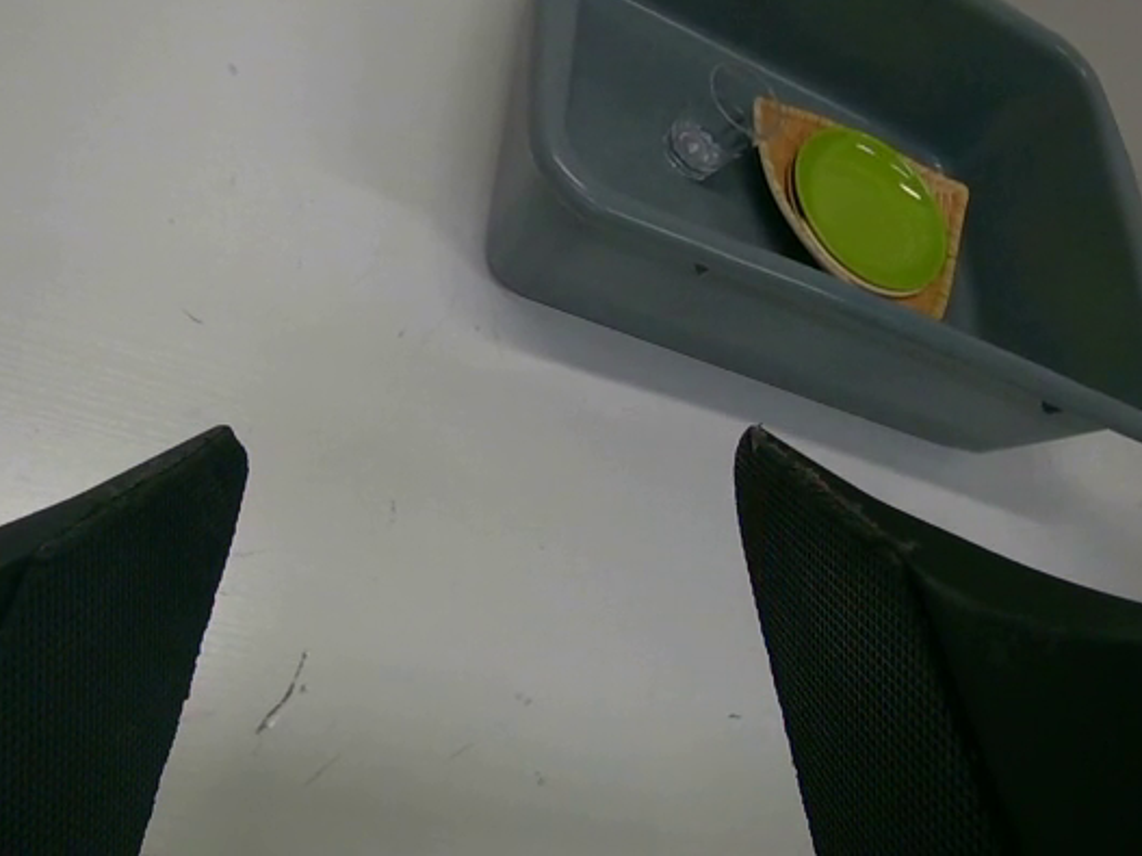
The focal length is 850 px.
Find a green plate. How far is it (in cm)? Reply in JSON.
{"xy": [867, 204], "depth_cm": 68.9}
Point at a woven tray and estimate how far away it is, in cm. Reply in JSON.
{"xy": [781, 124], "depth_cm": 67.4}
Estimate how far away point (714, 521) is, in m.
0.54
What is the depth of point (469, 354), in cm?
50.7
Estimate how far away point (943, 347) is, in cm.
47.6
